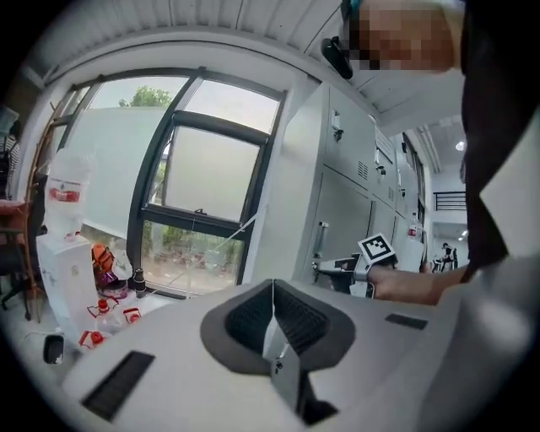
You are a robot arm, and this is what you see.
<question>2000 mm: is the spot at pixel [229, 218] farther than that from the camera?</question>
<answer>No.</answer>
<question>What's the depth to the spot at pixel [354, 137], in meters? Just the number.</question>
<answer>0.415</answer>
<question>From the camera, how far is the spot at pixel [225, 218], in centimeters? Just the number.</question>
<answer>107.0</answer>
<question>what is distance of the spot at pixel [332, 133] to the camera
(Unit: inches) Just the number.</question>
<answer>14.8</answer>
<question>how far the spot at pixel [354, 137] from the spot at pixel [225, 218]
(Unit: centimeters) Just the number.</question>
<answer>104.1</answer>
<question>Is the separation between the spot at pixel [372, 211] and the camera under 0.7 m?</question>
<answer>Yes.</answer>
